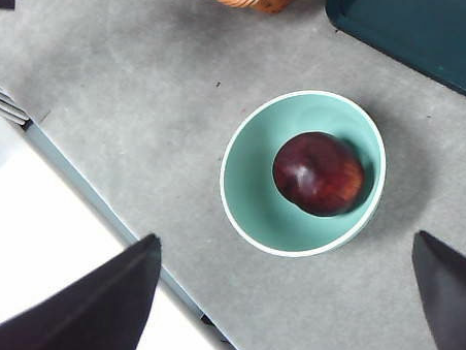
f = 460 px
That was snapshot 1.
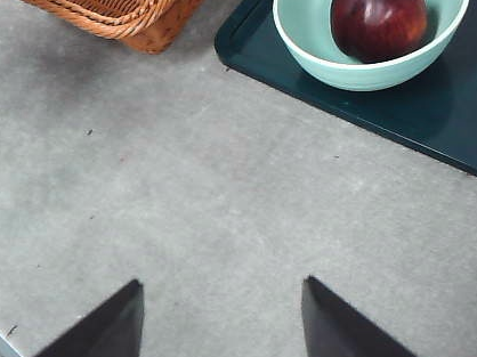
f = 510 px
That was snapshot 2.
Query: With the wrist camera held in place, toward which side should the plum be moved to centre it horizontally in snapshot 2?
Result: left
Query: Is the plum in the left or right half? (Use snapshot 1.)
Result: right
